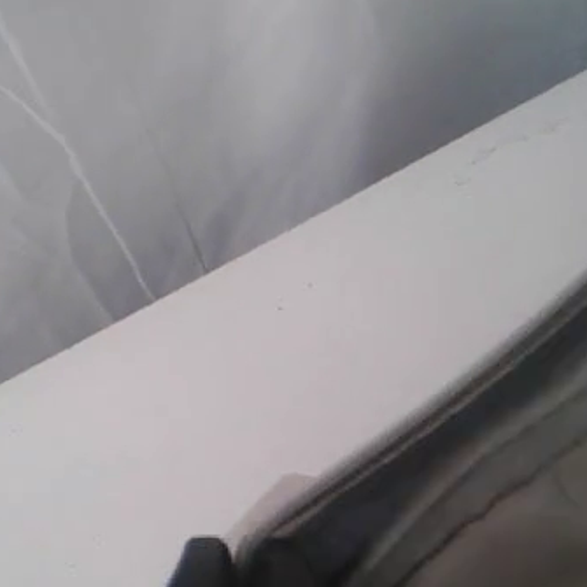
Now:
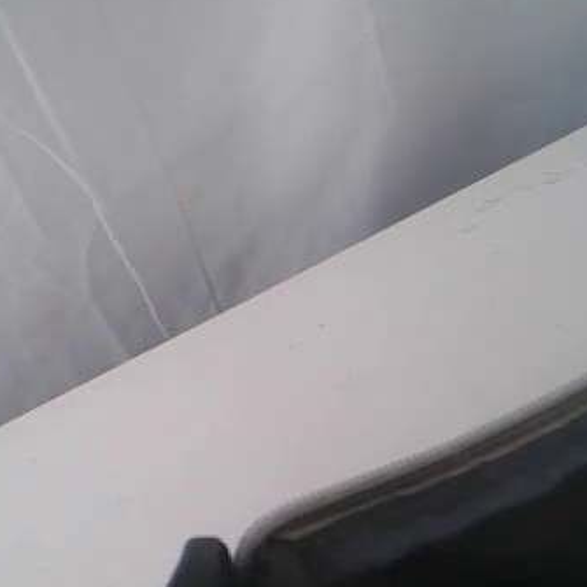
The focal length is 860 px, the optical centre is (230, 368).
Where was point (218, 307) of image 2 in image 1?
[204, 267]
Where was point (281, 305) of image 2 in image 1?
[269, 265]
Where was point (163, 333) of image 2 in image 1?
[149, 295]
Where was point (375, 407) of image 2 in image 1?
[367, 369]
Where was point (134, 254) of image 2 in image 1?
[115, 214]
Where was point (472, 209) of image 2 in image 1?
[465, 161]
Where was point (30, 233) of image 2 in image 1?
[6, 194]
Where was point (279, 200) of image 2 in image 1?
[265, 155]
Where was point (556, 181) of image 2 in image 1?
[552, 130]
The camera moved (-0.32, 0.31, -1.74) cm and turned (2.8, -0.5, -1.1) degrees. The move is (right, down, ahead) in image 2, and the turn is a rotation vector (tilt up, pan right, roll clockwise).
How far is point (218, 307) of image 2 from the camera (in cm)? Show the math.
In image 1: (204, 267)
Lens distortion: small
With the camera's turn undone = (204, 267) rotated by (-2.8, 0.5, 1.1) degrees = (213, 309)
Parallax in x = 213 − 218 = -5 px, too small to triangulate
Depth by eye ≈ 73.4 cm
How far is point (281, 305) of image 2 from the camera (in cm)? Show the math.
In image 1: (269, 265)
Lens distortion: small
With the camera's turn undone = (269, 265) rotated by (-2.8, 0.5, 1.1) degrees = (278, 308)
Parallax in x = 278 − 281 = -3 px, too small to triangulate
Depth by eye ≈ 62.4 cm
